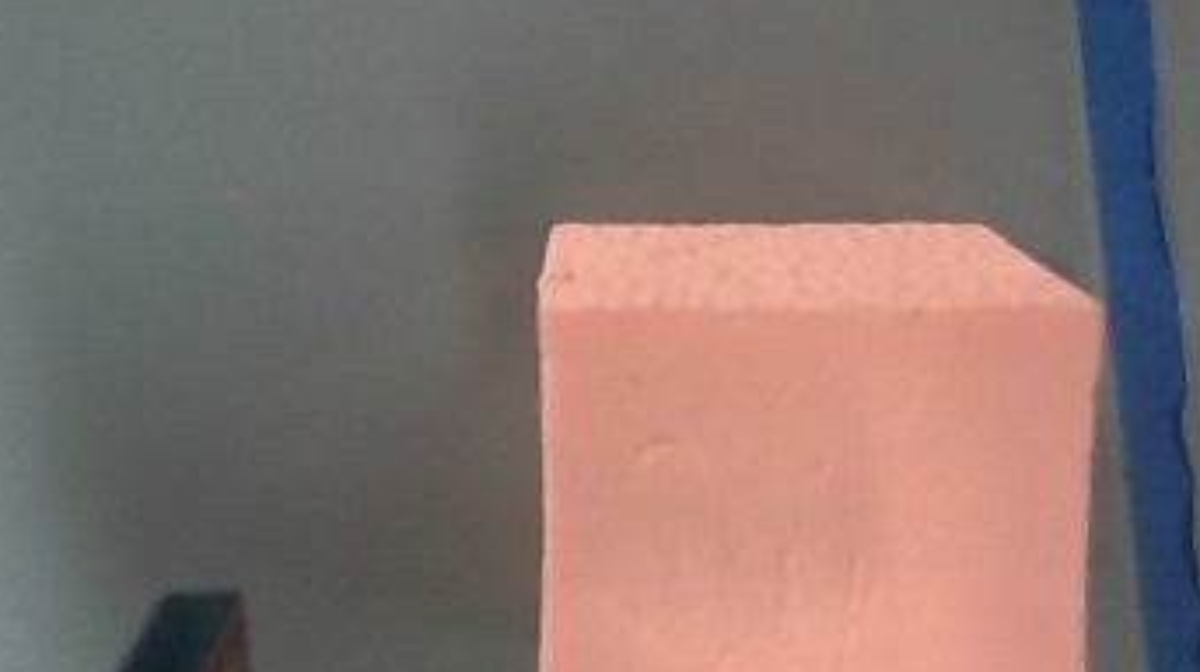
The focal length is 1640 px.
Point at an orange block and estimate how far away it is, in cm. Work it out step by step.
Position in the image: (813, 670)
Opposite edges: (547, 550), (1086, 557)
Span in the image = sqrt((1086 - 547)^2 + (557 - 550)^2) = 539 px
Actual span ≈ 5.6 cm
Depth = focal length * actual span / span in the image = 1640 * 5.6 / 539 = 17.0 cm
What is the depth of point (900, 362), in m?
0.168
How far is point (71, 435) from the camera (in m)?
0.231
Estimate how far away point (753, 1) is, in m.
0.222
